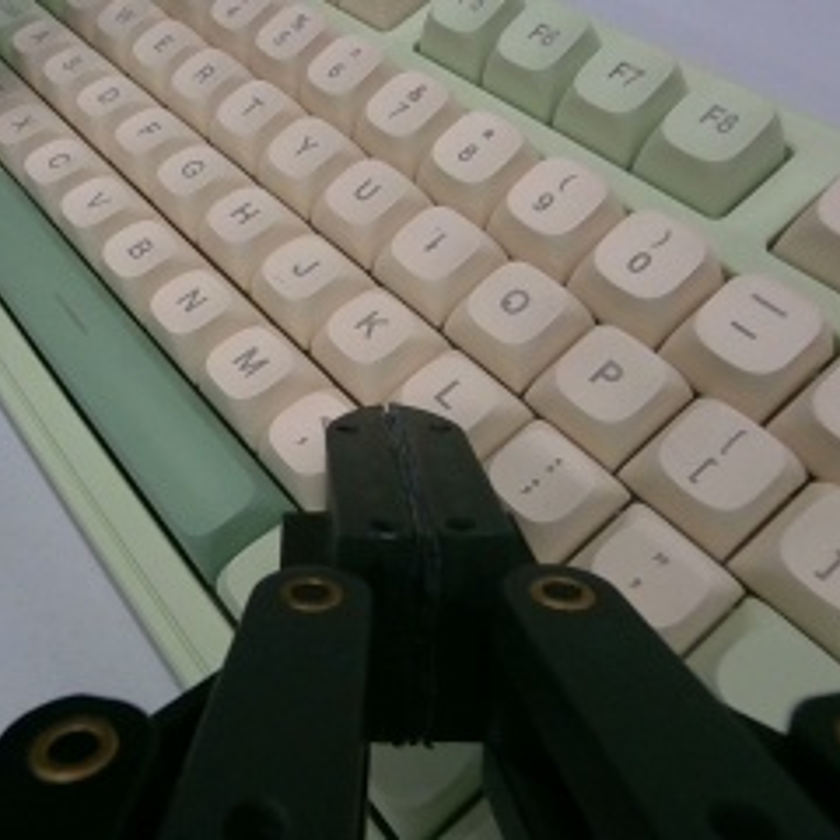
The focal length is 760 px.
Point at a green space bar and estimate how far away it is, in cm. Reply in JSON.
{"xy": [215, 498], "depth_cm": 11.9}
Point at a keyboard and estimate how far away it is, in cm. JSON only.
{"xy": [264, 215], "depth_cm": 14.5}
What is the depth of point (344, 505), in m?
0.075
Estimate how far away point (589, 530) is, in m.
0.103
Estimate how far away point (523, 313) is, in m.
0.121
